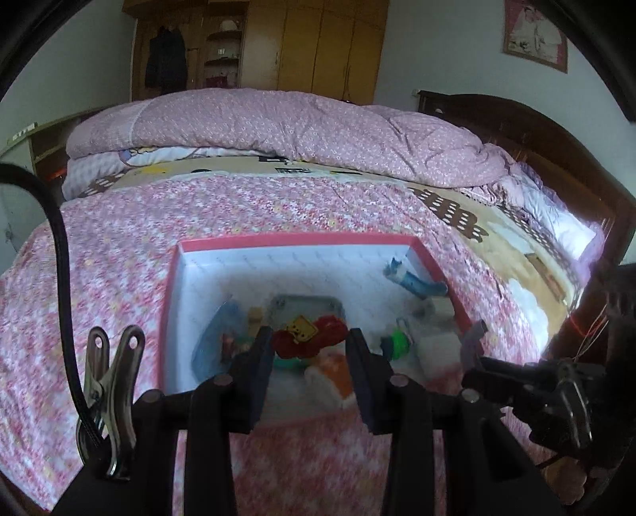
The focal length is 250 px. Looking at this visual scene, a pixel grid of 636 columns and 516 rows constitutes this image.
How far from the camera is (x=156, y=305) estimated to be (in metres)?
0.194

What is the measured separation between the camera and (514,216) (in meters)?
0.701

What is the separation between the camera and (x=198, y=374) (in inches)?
6.08

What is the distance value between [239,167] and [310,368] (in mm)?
539

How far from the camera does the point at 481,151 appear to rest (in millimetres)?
673

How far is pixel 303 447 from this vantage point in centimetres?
14.7

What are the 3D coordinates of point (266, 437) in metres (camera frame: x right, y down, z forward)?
(-0.030, 0.121, 0.147)

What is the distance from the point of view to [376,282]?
260mm

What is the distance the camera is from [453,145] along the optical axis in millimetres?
608

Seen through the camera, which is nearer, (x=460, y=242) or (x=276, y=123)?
(x=460, y=242)

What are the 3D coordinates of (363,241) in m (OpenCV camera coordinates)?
(0.064, -0.035, 0.275)

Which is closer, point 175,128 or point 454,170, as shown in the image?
point 175,128

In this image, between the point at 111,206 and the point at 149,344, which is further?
the point at 111,206

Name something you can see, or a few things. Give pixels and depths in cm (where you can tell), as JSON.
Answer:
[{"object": "blue toy", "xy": [415, 282], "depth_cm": 25.8}, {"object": "grey box", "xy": [306, 310]}, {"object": "dark wooden headboard", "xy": [557, 131]}, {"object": "folded pink quilt", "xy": [278, 123], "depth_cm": 58.6}, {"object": "pink-rimmed white tray", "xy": [296, 241], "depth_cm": 25.5}]

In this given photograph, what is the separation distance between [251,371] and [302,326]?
0.151 ft

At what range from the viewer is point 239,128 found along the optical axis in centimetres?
55.6

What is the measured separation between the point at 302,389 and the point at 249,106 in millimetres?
707

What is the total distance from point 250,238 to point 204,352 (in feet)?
0.397
